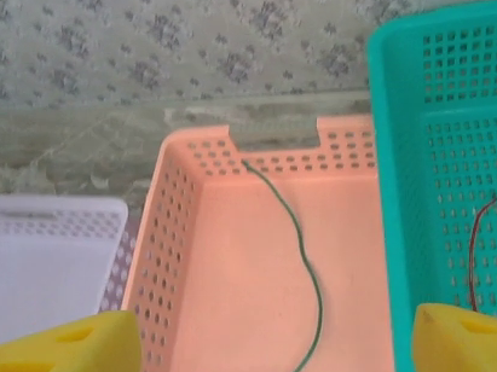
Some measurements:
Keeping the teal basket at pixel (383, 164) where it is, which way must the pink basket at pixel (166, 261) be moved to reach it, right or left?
Right.
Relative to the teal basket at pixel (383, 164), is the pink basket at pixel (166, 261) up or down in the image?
Down.
